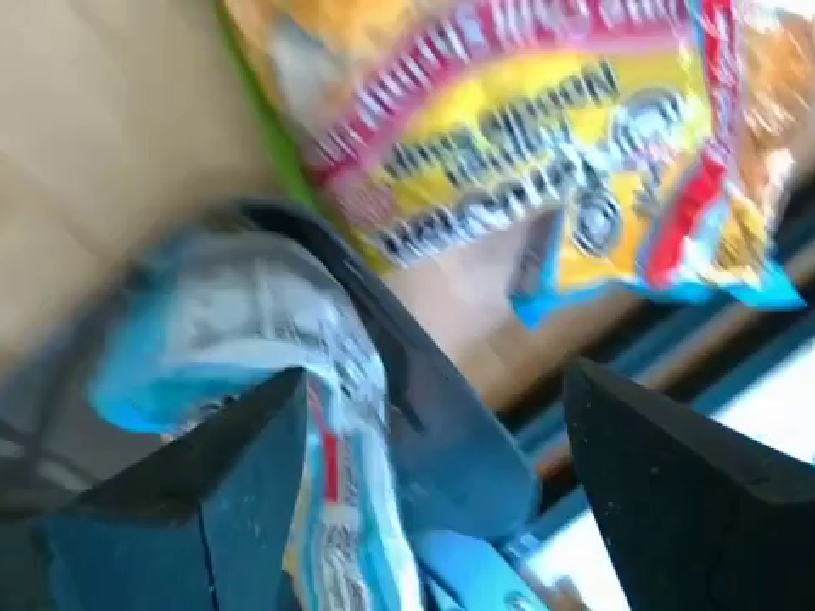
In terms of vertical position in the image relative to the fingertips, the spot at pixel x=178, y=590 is further down.
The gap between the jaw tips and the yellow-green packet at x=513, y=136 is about 8.8 centimetres.
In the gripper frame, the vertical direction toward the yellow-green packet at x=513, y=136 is up.
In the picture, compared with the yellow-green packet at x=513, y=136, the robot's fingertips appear lower.
